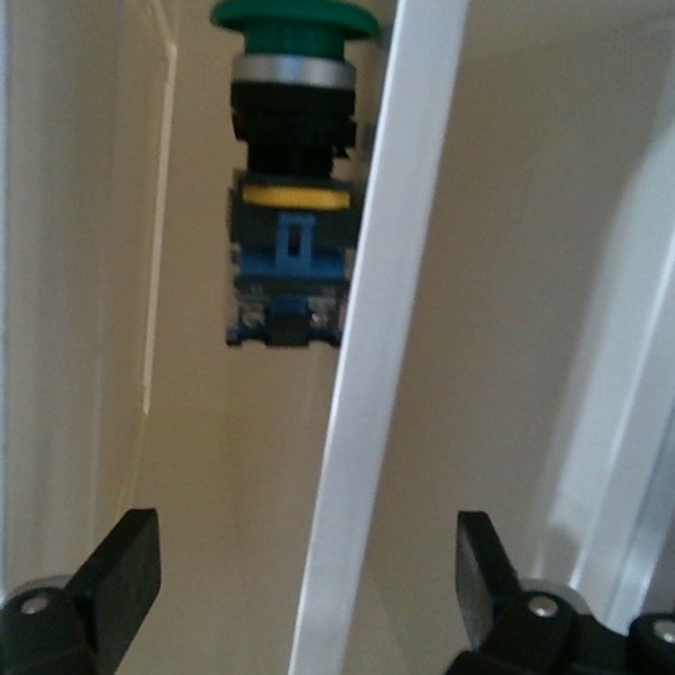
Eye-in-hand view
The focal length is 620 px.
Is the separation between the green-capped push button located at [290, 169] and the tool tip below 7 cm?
no

